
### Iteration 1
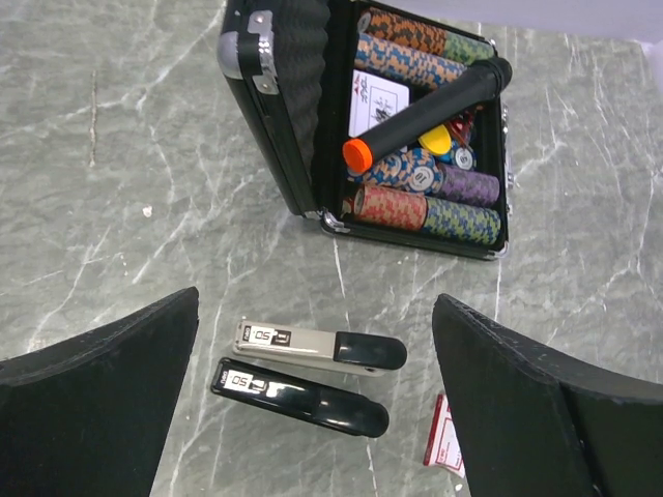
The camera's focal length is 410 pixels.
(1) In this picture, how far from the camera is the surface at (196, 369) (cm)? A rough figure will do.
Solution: 35
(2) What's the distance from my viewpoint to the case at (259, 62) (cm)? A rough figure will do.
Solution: 20

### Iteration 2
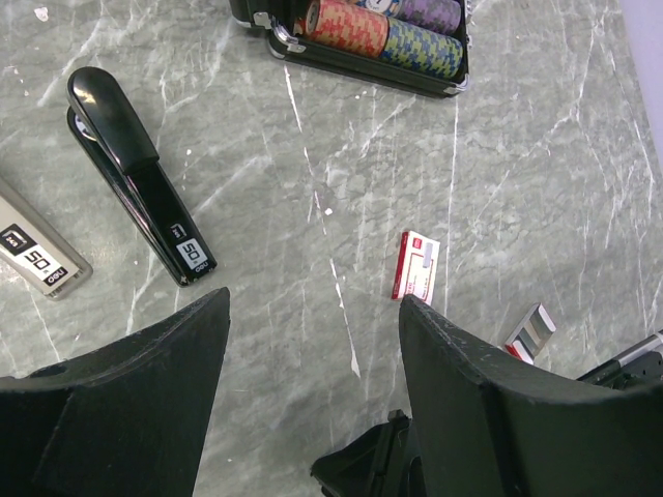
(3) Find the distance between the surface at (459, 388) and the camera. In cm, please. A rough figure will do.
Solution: 8
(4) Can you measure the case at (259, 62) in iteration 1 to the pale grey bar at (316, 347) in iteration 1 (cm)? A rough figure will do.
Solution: 23
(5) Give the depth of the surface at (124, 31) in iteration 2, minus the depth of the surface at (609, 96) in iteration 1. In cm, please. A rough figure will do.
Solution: -31
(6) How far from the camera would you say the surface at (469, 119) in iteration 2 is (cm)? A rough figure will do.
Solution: 46
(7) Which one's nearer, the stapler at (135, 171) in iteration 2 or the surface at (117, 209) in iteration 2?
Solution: stapler at (135, 171) in iteration 2
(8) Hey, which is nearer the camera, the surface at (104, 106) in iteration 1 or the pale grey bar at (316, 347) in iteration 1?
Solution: pale grey bar at (316, 347) in iteration 1
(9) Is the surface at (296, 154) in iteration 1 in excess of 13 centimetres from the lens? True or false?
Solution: true
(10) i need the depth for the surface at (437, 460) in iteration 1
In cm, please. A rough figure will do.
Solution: 38
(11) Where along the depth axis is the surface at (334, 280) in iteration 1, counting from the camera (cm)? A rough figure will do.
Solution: 41
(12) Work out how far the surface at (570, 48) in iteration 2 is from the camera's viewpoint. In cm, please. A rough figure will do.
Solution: 56
